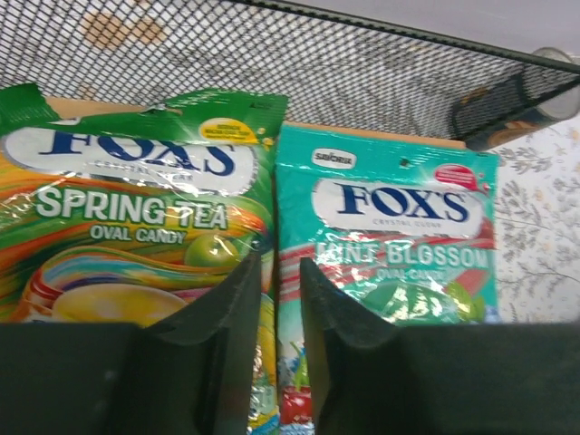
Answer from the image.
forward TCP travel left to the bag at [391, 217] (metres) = 0.037
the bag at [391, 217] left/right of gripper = right
